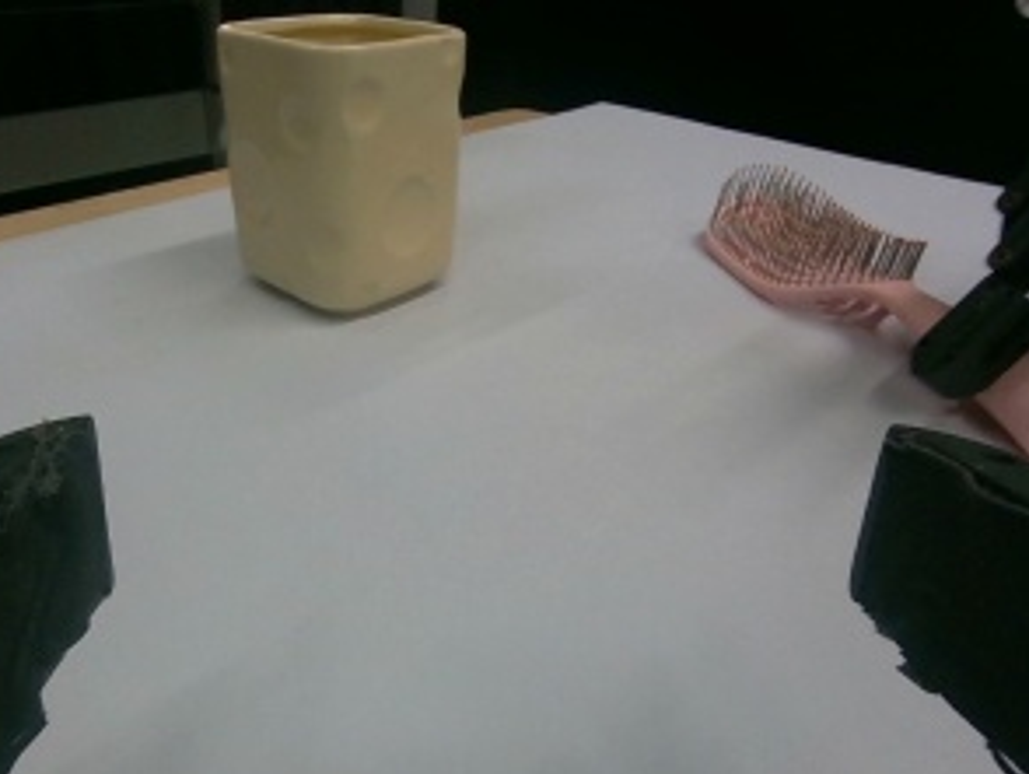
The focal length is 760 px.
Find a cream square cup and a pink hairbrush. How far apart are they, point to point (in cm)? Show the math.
Cream square cup: pixel (341, 82), depth ≈ 27.5 cm
Pink hairbrush: pixel (803, 253), depth ≈ 37.0 cm
Offset across the image ≈ 22.1 cm
Depth offset = 37.0 − 27.5 = 9.5 cm
Total distance = √(offset across the image² + depth offset²) = √(22.1² + 9.5²) = 24.1 cm
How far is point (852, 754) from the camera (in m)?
0.168
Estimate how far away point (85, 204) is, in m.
0.510
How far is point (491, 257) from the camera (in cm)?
39.9
